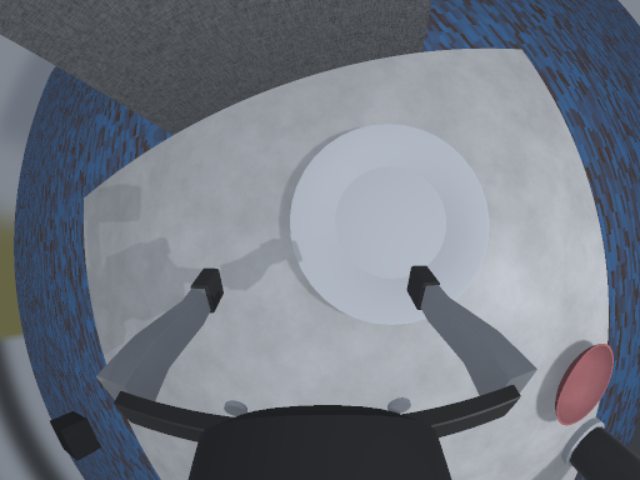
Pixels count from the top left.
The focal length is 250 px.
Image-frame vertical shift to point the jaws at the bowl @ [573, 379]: Down
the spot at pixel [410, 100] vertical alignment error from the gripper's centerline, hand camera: Up 0.119 m
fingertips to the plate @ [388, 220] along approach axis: 0.120 m
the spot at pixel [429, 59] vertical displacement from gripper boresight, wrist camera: Up 0.185 m
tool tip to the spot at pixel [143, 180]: 0.343 m
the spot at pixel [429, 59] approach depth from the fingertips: 0.205 m
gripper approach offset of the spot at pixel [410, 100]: 0.180 m
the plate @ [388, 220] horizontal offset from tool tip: Right 0.072 m
